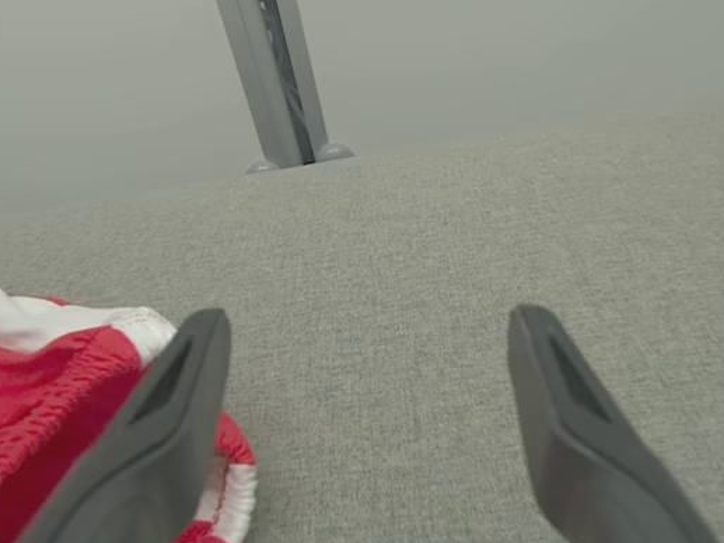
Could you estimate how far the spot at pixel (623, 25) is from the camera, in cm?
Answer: Around 62.8 cm.
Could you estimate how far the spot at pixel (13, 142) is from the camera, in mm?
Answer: Around 678 mm.
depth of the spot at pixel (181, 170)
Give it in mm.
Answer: Around 698 mm.
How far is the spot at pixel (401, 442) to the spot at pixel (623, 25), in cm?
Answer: Around 55.9 cm.
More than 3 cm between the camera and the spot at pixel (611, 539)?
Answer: Yes.
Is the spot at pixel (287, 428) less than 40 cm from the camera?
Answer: Yes.
